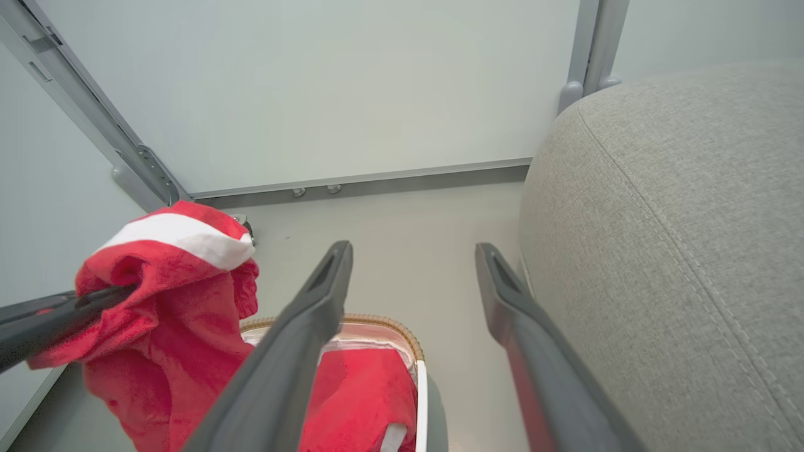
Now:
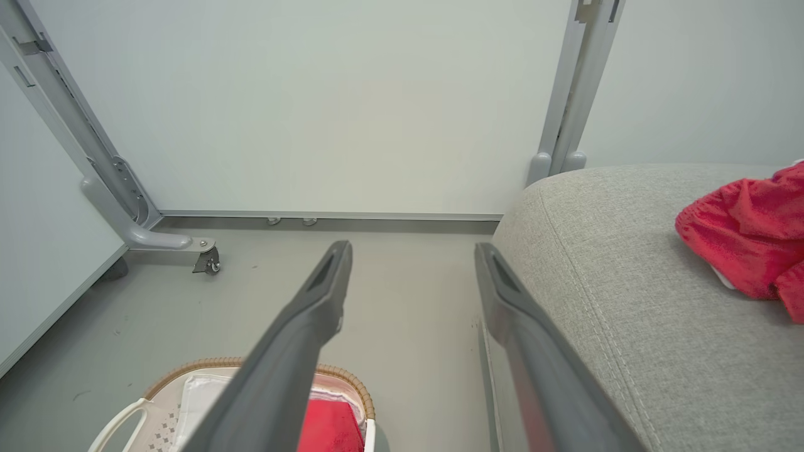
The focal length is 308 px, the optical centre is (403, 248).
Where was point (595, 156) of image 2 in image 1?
[628, 77]
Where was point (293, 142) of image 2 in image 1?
[309, 105]
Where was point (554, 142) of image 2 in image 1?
[585, 68]
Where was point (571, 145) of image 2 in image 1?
[604, 69]
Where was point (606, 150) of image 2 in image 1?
[643, 70]
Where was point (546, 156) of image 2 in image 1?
[577, 84]
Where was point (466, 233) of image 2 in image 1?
[498, 182]
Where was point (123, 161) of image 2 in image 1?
[148, 149]
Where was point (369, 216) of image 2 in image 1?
[392, 175]
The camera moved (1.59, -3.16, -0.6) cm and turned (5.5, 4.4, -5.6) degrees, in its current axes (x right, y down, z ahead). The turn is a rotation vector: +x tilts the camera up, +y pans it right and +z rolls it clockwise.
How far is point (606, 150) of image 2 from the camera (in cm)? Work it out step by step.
Same point in image 1: (643, 70)
Lens distortion: too large to triangulate
Estimated depth ≈ 61.5 cm
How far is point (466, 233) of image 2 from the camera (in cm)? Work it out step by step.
Same point in image 1: (498, 182)
Lens distortion: small
Corrected for the turn = (498, 182) rotated by (-5.5, -4.4, 5.6) degrees = (476, 221)
Shift in y = 221 - 233 = -12 px
Pixels from centre = 221 - 248 = -27 px
Depth = (focal length * move down - pixels from centre * move ahead) / shift = (308 * (-3.16) - (-27) * (-0.6)) / (-12) = (-973.28 - 16.2) / (-12) = -989.48 / (-12) = 82.5 cm
